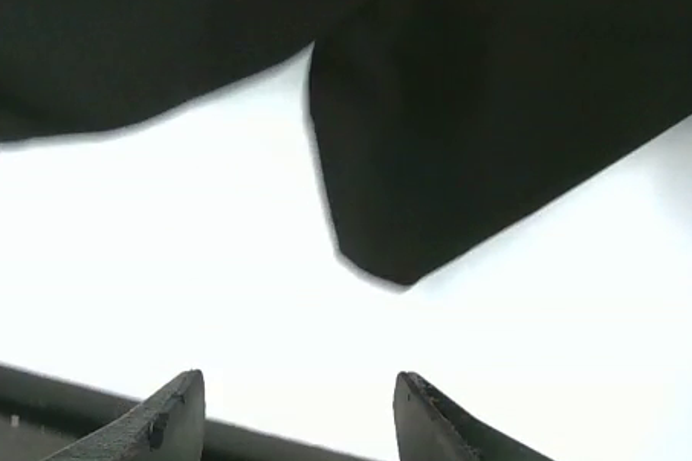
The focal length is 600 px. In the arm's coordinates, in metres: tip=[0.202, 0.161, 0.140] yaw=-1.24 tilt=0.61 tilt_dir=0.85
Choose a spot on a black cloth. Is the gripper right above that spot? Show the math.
Black cloth: pixel (485, 74)
Spot straight below the gripper: (391, 260)
Gap right in the picture ≈ 0.030 m
Gap up in the picture ≈ 0.073 m
Picture right, in the arm's axes = (cos(yaw), sin(yaw)) = (cos(-1.24), sin(-1.24)) = (0.325, -0.946)
Picture up, in the arm's axes = (-sin(yaw), cos(yaw)) = (0.946, 0.325)
Move = gap right * picture right + gap up * picture up = 0.030 * (0.325, -0.946) + 0.073 * (0.946, 0.325) = (0.079, -0.005) m
Goal = tip + move = (0.202, 0.161) + (0.079, -0.005) = (0.281, 0.156) m
Distance to move = sqrt(0.079^2 + (-0.005)^2) = 0.079 m
Lined up (within 0.02 m)? 0.079 >= 0.02, so no
